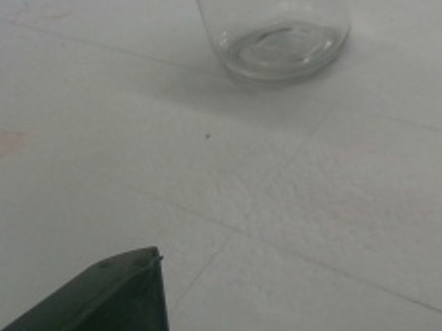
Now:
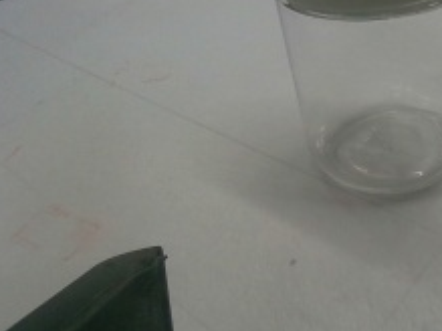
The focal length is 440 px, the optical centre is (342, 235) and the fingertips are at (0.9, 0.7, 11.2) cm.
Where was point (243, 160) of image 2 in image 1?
[154, 70]
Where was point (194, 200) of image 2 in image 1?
[113, 104]
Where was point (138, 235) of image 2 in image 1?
[62, 136]
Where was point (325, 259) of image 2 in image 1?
[235, 130]
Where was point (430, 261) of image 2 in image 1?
[321, 120]
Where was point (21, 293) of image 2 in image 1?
out of view
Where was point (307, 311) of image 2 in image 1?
[223, 166]
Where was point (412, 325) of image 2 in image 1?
[309, 163]
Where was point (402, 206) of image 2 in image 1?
[297, 87]
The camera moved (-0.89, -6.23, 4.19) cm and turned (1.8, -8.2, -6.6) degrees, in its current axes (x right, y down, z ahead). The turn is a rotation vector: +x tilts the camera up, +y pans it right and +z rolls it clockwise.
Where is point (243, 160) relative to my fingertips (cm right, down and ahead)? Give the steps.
Same point in image 1: (154, 70)
Lens distortion: small
Without the rotation = (154, 70) rotated by (-1.8, 8.2, 6.6) degrees = (244, 77)
Disparity in y = 77 - 160 = -83 px
Pixels from centre = 77 - 235 = -158 px
Depth = (focal length * move down - pixels from centre * move ahead) / disparity = (440 * (-6.23) - (-158) * 4.19) / (-83) = (-2741.2 - (-662.02)) / (-83) = -2079.18 / (-83) = 25.1 cm
Right of the camera = (x - centre x) * depth / focal length = (243 - 342) * 25.1 / 440 = -5.6 cm
Down from the camera = (y - centre y) * depth / focal length = (160 - 235) * 25.1 / 440 = -4.3 cm
Offset = (right, down, depth) - fingertips = (-5.6, -4.3, 25.1) - (0.9, 0.7, 11.2) = (-6.5, -5.0, 13.9) cm
Between the fingers? no
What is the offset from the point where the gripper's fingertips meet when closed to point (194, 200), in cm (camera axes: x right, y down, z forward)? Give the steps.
Same point in image 1: (113, 104)
Lens distortion: small
Without the rotation = (113, 104) rotated by (-1.8, 8.2, 6.6) degrees = (204, 106)
Disparity in y = 106 - 200 = -94 px
Pixels from centre = 106 - 235 = -129 px
Depth = (focal length * move down - pixels from centre * move ahead) / disparity = (440 * (-6.23) - (-129) * 4.19) / (-94) = (-2741.2 - (-540.51)) / (-94) = -2200.69 / (-94) = 23.4 cm
Right of the camera = (x - centre x) * depth / focal length = (194 - 342) * 23.4 / 440 = -7.9 cm
Down from the camera = (y - centre y) * depth / focal length = (200 - 235) * 23.4 / 440 = -1.9 cm
Offset = (right, down, depth) - fingertips = (-7.9, -1.9, 23.4) - (0.9, 0.7, 11.2) = (-8.8, -2.6, 12.2) cm
Between the fingers? no
